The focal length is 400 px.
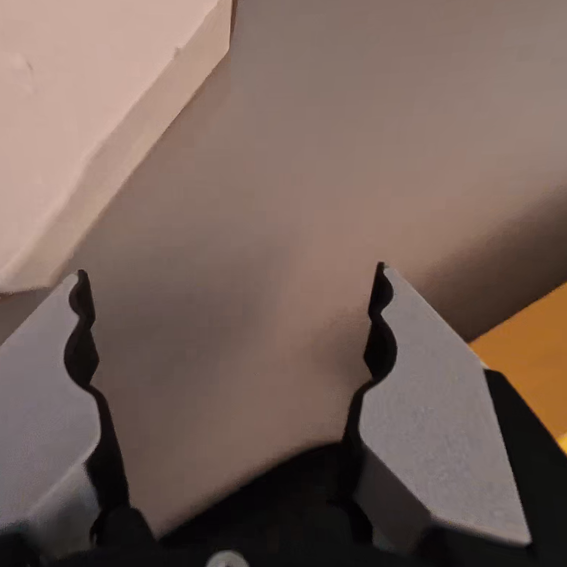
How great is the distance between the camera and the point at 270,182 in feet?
0.702

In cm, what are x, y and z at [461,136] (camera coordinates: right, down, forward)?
(9.1, -7.7, 23.1)

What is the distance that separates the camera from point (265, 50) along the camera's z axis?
20.7 cm

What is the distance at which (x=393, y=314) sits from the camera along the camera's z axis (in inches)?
4.28

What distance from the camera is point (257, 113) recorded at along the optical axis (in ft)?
0.687

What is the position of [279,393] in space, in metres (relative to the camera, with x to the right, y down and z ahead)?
(-0.005, 0.064, 0.225)

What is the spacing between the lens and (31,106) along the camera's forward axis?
0.141 metres

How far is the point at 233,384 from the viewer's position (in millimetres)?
219

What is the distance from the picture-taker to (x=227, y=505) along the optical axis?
8.62 inches

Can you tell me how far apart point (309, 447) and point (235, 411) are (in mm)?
48

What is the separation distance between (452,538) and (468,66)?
0.770 feet

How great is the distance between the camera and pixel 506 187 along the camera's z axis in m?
0.238

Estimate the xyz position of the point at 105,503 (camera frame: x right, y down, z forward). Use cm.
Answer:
(-3.4, 4.1, 6.9)

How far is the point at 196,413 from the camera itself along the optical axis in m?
0.217
